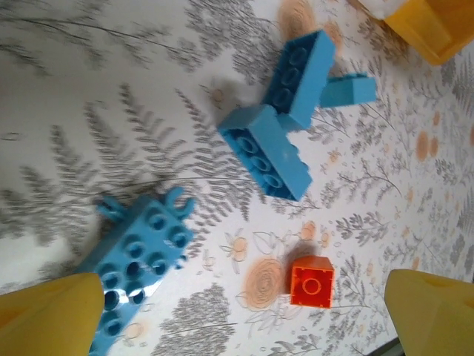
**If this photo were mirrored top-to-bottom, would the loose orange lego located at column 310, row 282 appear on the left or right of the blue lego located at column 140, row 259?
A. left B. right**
B

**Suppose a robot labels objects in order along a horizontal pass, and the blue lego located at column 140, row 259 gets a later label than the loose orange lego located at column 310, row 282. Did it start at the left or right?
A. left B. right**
B

